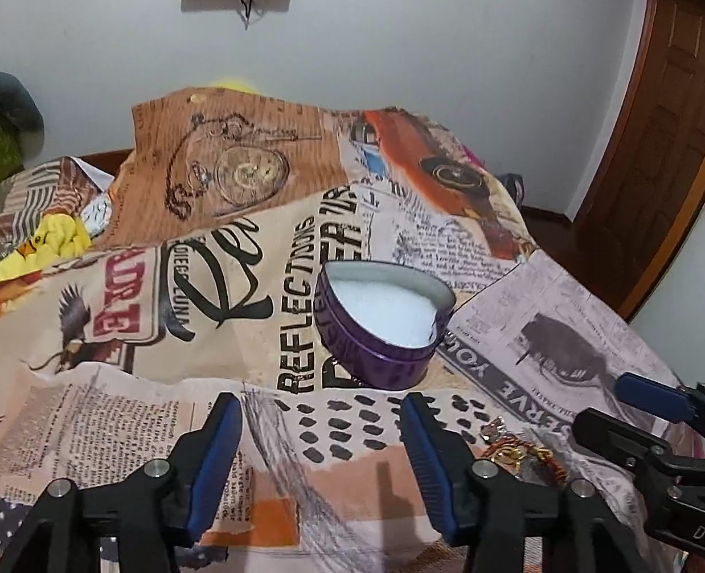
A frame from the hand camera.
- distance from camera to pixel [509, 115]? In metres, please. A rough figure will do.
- 1.52 m.
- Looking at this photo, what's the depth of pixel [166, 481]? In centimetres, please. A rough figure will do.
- 6 cm.
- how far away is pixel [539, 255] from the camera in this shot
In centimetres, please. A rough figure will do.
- 41 cm.
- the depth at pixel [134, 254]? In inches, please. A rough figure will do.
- 11 in.
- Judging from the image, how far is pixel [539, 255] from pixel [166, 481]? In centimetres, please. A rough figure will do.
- 46 cm.
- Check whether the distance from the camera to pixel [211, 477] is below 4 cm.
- Nope.
